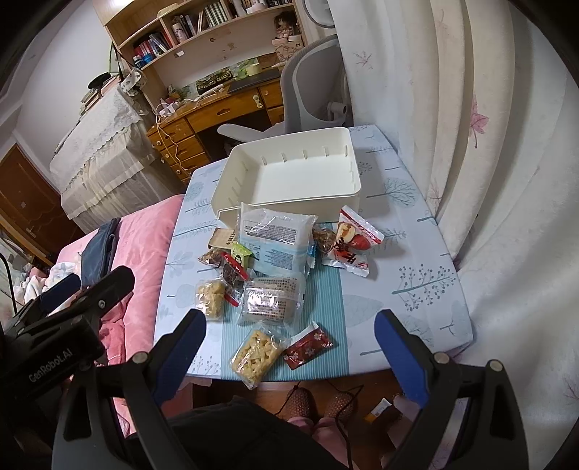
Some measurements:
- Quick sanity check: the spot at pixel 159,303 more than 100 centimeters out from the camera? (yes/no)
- No
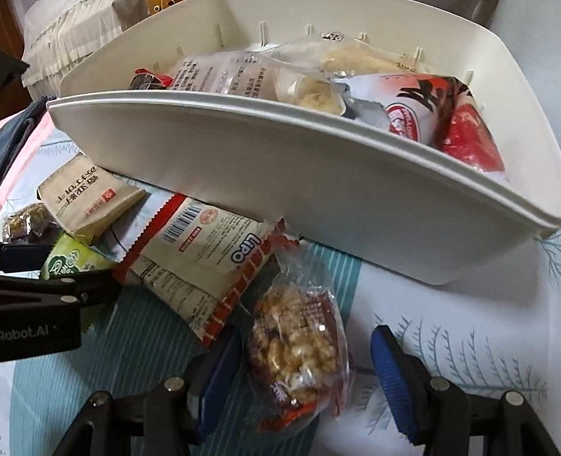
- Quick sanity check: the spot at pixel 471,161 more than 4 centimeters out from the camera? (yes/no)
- Yes
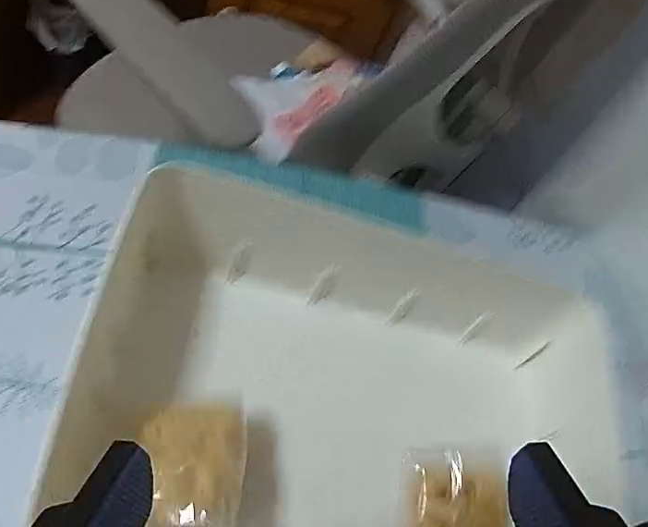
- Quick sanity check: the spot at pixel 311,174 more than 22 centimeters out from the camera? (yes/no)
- Yes
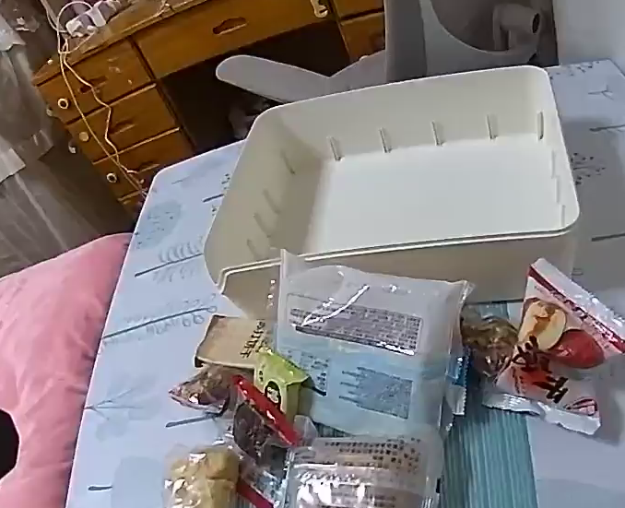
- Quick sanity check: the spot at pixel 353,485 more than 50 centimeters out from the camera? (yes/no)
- No
